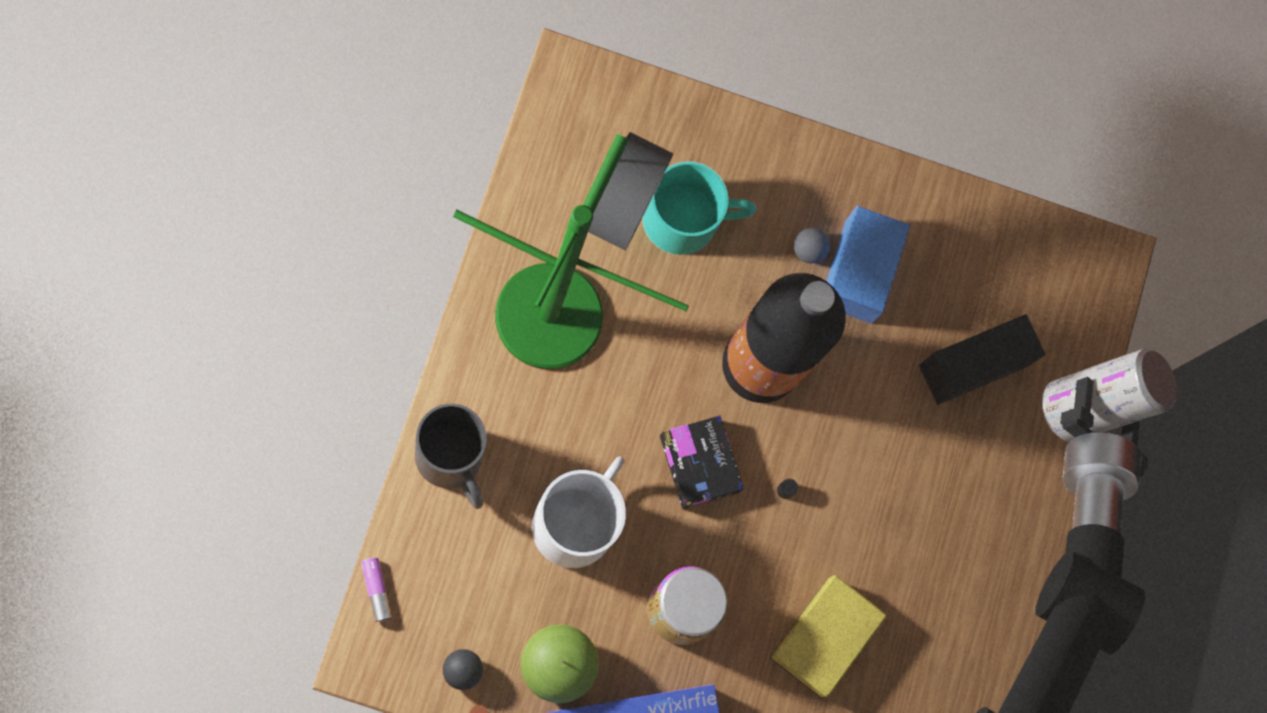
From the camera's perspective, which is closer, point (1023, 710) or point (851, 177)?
point (1023, 710)

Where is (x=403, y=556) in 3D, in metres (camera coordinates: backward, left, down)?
(-2.161, 0.244, 0.212)

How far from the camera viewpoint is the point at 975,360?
2210mm

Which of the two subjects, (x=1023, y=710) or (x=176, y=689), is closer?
(x=1023, y=710)

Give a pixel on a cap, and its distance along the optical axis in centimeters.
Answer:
[787,488], 220.2 centimeters

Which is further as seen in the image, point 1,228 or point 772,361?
point 1,228

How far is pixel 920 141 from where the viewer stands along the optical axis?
332.5 cm

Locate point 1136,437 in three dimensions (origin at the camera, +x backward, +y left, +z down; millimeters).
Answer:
(-2060, -509, 82)

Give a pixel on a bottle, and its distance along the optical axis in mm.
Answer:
(783, 337), 2002 mm

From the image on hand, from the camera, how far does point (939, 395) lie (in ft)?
7.361

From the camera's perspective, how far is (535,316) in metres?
2.219

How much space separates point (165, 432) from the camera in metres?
3.082

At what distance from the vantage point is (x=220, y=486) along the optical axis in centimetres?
307.4

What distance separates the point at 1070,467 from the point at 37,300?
174.5 cm

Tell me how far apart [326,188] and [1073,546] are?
62.92 inches

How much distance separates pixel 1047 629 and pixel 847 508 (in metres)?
0.400

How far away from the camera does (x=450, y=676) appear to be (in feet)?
6.904

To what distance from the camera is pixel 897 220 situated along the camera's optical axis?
224.3 cm

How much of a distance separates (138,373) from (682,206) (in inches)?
45.94
